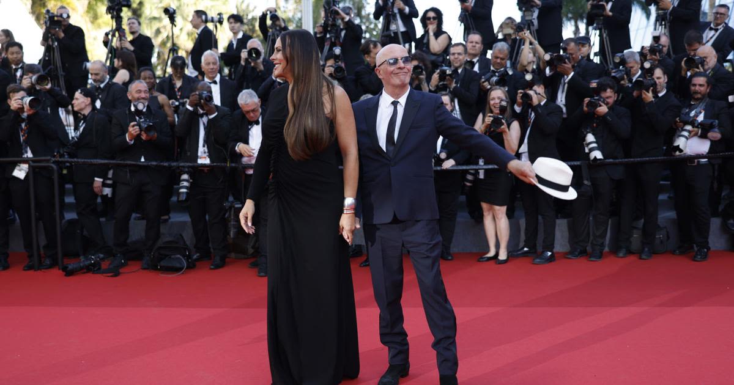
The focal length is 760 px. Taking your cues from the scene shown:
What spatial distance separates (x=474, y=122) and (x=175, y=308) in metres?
3.61

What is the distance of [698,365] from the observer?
4.05 m

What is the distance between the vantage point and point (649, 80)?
7.13 m

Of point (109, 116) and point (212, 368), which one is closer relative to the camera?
point (212, 368)

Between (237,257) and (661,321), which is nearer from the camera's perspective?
(661,321)

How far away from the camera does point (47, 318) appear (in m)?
5.48

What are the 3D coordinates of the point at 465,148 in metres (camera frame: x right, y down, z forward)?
(0.49, -0.22, 3.77)

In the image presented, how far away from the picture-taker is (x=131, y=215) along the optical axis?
8297 mm

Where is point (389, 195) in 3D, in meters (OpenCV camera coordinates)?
(0.11, 0.02, 3.78)

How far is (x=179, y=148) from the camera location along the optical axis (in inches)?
311

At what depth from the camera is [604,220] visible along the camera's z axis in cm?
736

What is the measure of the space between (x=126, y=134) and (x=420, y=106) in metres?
4.37

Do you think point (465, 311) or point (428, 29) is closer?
point (465, 311)

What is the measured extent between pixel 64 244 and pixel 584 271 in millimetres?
5238

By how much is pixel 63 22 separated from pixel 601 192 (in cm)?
706

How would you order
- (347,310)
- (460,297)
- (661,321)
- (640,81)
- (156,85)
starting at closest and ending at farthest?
(347,310) → (661,321) → (460,297) → (640,81) → (156,85)

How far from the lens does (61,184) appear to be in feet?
25.3

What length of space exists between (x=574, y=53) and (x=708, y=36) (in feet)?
7.36

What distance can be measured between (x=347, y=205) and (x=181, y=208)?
577 centimetres

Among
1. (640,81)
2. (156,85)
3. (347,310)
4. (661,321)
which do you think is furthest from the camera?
(156,85)

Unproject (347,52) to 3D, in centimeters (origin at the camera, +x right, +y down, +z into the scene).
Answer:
(-24, -176, 956)

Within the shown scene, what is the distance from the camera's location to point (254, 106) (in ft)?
23.3

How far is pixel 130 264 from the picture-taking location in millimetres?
7605
